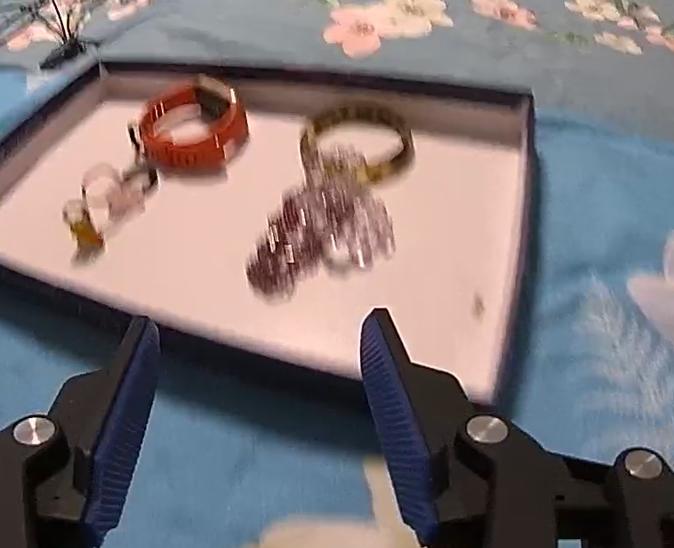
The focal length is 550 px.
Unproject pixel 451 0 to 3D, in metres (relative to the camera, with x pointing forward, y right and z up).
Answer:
(0.569, 0.142, 0.310)

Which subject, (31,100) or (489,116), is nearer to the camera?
(489,116)

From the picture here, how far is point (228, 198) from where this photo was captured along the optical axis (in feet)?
0.905

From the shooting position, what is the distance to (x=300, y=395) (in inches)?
7.67

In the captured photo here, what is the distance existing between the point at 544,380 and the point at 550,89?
33.9 centimetres

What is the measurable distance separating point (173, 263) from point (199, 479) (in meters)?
0.108

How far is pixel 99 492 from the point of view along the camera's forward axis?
0.231ft

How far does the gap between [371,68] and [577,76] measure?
20.3cm

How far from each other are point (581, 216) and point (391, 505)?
162 millimetres

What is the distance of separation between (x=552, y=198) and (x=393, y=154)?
0.085 meters

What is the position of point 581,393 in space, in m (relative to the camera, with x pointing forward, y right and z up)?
(0.189, 0.093, -0.047)

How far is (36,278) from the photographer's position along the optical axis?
208mm

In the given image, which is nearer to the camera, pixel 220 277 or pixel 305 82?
pixel 220 277

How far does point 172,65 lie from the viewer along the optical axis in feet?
1.086

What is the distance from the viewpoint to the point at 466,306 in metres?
0.221

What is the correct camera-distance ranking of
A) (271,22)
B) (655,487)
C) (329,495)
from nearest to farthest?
(655,487)
(329,495)
(271,22)

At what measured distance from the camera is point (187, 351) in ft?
0.657

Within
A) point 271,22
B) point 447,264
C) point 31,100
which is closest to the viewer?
point 447,264

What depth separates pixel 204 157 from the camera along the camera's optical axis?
0.286 m

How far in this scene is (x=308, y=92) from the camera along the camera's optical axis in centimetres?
31.2

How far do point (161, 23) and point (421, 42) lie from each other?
304 mm

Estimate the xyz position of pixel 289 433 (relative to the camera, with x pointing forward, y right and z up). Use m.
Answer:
(0.189, -0.016, -0.057)

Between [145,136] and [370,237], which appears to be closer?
[370,237]
